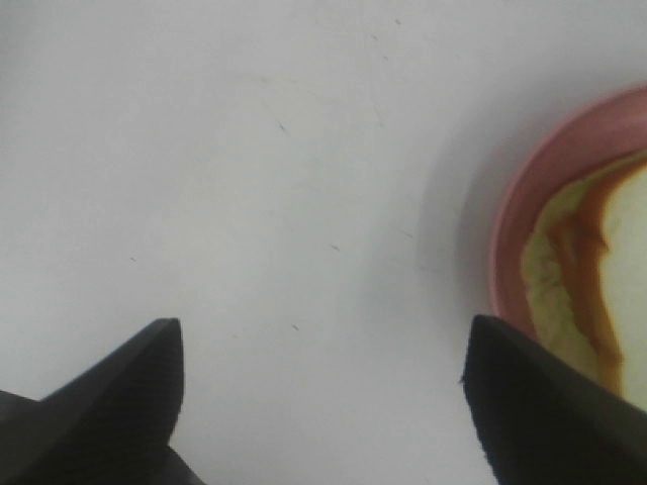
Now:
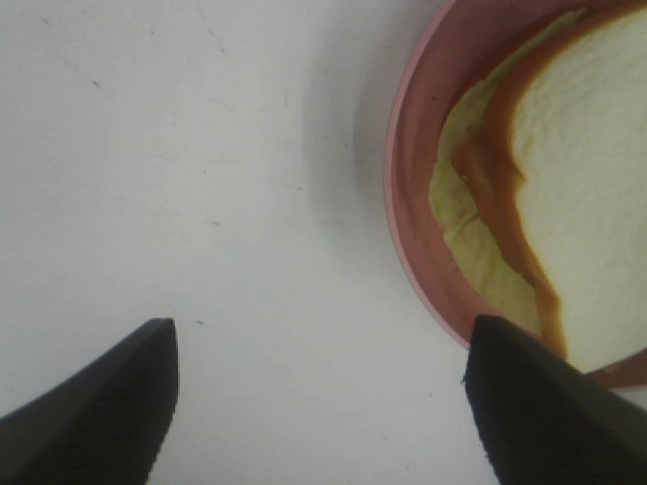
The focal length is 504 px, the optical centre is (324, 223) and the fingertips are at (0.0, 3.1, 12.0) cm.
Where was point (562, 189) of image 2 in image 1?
[637, 266]
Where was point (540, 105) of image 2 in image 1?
[629, 198]
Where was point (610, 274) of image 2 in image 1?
out of view
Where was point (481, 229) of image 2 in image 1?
[560, 295]
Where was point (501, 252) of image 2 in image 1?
[574, 316]
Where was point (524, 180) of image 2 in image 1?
[608, 250]
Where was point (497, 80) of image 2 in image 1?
[592, 182]
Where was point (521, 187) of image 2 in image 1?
[604, 256]
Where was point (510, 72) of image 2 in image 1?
[604, 175]
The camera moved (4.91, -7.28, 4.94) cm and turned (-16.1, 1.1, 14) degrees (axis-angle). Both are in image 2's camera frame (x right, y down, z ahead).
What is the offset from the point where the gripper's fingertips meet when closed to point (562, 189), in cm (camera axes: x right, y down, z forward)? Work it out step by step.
Same point in image 1: (637, 266)
Lens distortion: small
With the camera's turn undone = (637, 266) rotated by (16.1, -1.1, -14) degrees = (619, 46)
Shift in y = 46 - 189 = -143 px
Pixels from centre = 46 - 223 = -177 px
Depth = (focal length × move down - pixels from centre × move ahead) / shift = (504 × (-7.28) - (-177) × 4.94) / (-143) = (-3669.12 - (-874.38)) / (-143) = -2794.74 / (-143) = 19.5 cm
Right of the camera = (x - centre x) × depth / focal length = (562 - 324) × 19.5 / 504 = 9.2 cm
Down from the camera = (y - centre y) × depth / focal length = (189 - 223) × 19.5 / 504 = -1.3 cm
Offset = (right, down, depth) - fingertips = (9.2, -1.3, 19.5) - (0.0, 3.1, 12.0) = (9.2, -4.4, 7.5) cm
Would the fingertips close on that exact spot? no
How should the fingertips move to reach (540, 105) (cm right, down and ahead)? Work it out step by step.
Same point in image 1: (629, 198)
Lens distortion: small
With the camera's turn undone = (629, 198) rotated by (16.1, -1.1, -14) degrees = (605, -27)
Shift in y = -27 - 105 = -132 px
Pixels from centre = -27 - 223 = -250 px
Depth = (focal length × move down - pixels from centre × move ahead) / shift = (504 × (-7.28) - (-250) × 4.94) / (-132) = (-3669.12 - (-1235)) / (-132) = -2434.12 / (-132) = 18.4 cm
Right of the camera = (x - centre x) × depth / focal length = (540 - 324) × 18.4 / 504 = 7.9 cm
Down from the camera = (y - centre y) × depth / focal length = (105 - 223) × 18.4 / 504 = -4.3 cm
Offset = (right, down, depth) - fingertips = (7.9, -4.3, 18.4) - (0.0, 3.1, 12.0) = (7.9, -7.4, 6.4) cm
Would the fingertips close on that exact spot? no
